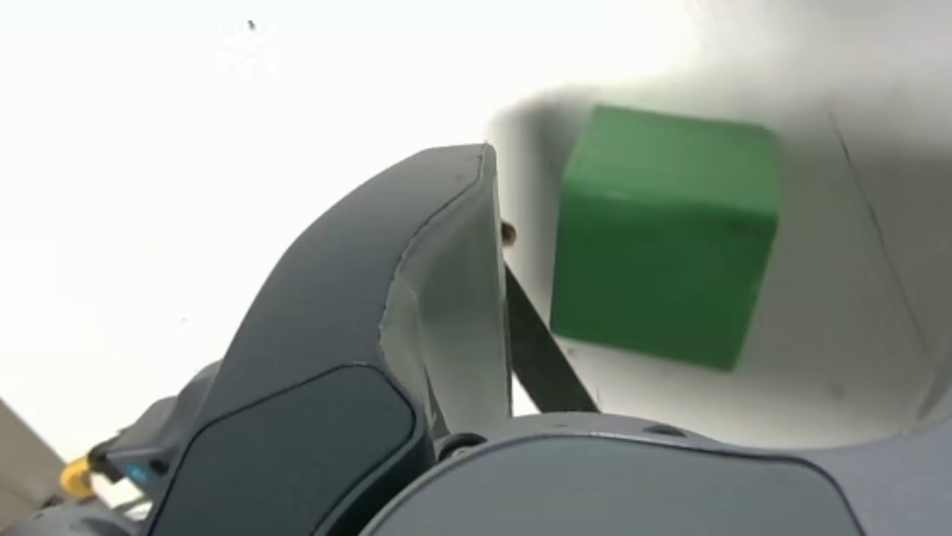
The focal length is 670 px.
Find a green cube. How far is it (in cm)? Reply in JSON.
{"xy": [669, 198], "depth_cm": 12.4}
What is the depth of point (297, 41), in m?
0.173
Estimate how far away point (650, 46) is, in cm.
14.7
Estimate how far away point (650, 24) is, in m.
0.145
